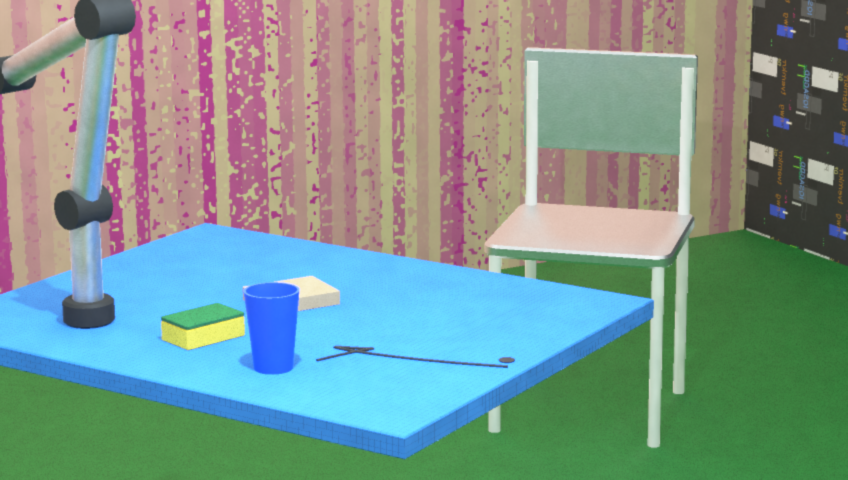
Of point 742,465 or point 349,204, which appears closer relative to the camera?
point 742,465

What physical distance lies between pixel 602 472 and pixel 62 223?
2033 mm

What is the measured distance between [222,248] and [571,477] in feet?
5.01

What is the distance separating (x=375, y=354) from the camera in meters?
2.79

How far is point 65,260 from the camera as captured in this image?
5.50m

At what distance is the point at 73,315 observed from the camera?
2904 mm

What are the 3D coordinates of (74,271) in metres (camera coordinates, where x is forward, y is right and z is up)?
(2.906, -0.493, -0.044)

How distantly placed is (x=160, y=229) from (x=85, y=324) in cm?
273.0

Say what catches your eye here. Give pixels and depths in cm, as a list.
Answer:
- cup (272, 325): 268.9 cm

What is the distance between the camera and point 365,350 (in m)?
2.81

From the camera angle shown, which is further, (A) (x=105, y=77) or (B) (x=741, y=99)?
(B) (x=741, y=99)

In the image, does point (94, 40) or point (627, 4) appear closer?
point (94, 40)

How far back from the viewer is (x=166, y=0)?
17.960 feet

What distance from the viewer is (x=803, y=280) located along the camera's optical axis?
19.938 ft

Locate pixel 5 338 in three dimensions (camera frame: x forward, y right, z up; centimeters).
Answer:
(286.9, -58.3, -13.7)

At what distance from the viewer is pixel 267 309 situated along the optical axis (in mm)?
2681

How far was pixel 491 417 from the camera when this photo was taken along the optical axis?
4.86 metres

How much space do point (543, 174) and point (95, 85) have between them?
3502 mm
